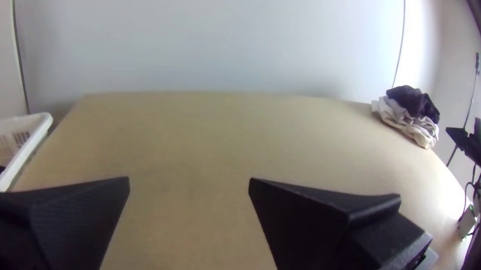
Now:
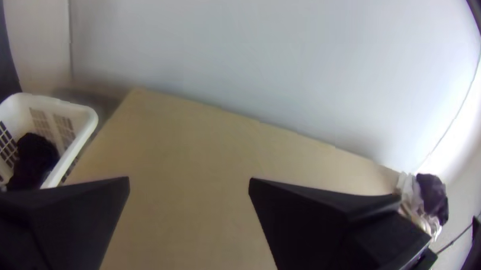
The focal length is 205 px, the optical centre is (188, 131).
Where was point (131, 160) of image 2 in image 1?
[87, 141]
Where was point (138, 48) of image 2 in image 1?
[84, 65]
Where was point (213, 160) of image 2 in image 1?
[169, 124]
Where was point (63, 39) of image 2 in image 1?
[16, 77]
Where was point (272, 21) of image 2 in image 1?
[194, 4]
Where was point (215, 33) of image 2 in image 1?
[148, 30]
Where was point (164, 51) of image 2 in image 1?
[107, 60]
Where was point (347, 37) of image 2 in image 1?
out of view
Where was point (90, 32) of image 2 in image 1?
[40, 63]
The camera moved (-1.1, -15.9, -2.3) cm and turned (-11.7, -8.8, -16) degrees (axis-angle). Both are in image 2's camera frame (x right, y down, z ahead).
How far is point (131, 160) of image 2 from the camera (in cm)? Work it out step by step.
In image 1: (87, 141)
Lens distortion: too large to triangulate
Depth ≈ 39.2 cm
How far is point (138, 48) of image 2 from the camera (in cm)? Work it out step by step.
In image 1: (84, 65)
Lens distortion: too large to triangulate
Depth ≈ 61.0 cm
